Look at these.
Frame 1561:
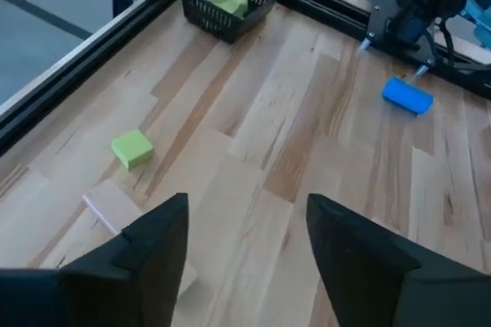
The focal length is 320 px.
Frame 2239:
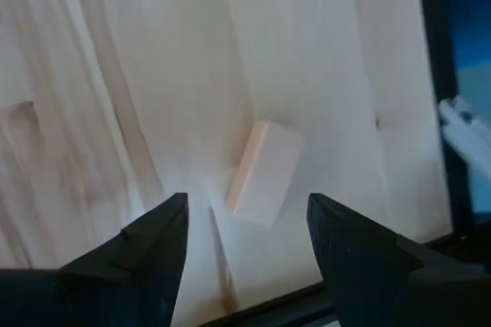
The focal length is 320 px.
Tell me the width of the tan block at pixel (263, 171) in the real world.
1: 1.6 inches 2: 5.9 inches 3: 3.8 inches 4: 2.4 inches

1

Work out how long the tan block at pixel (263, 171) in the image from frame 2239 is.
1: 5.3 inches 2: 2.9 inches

2

